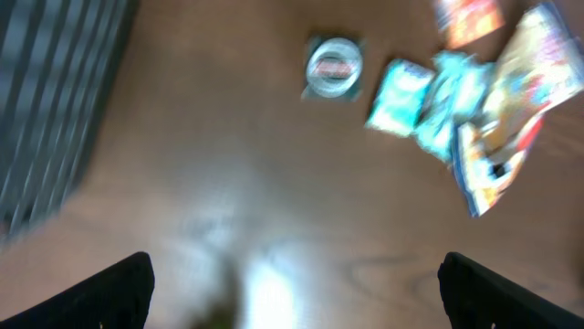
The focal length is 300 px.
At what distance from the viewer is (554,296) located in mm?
419

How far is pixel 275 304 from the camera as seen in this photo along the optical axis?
39.7 centimetres

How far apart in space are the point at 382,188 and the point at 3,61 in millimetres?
368

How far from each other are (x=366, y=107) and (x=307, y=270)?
0.224 metres

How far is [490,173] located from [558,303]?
0.274m

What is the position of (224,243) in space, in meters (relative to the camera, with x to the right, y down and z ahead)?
(-0.091, 0.101, 0.381)

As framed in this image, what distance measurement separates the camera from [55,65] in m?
0.228

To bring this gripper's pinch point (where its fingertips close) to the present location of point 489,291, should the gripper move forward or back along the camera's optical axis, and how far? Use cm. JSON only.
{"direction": "back", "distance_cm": 2.5}

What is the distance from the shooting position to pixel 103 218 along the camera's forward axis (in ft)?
1.204

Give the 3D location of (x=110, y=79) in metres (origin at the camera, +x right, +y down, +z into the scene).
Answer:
(-0.207, -0.097, 0.331)

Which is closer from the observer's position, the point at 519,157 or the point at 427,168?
the point at 519,157

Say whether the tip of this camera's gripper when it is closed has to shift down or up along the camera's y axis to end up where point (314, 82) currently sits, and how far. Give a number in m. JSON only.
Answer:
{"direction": "up", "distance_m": 0.126}

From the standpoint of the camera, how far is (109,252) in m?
0.374

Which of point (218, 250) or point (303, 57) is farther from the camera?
point (218, 250)

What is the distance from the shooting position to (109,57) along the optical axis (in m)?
0.308

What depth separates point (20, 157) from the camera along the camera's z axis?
0.739 feet

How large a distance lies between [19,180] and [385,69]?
376 millimetres

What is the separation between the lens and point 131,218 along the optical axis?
369 mm

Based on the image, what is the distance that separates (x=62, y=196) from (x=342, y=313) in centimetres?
36.9

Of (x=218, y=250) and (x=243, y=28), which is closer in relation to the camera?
(x=243, y=28)

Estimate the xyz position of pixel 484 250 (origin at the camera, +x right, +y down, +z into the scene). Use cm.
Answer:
(26.0, 11.8, 40.3)

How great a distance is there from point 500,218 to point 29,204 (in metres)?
0.532

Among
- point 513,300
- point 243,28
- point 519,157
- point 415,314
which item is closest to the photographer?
point 513,300

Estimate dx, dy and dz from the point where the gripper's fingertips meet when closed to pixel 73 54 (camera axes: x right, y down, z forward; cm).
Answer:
(-18.5, -12.7, 15.2)

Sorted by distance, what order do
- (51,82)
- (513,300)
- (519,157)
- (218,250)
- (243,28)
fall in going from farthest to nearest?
(218,250)
(243,28)
(519,157)
(51,82)
(513,300)

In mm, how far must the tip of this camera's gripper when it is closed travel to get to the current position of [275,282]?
322

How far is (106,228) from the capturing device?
1.210 ft
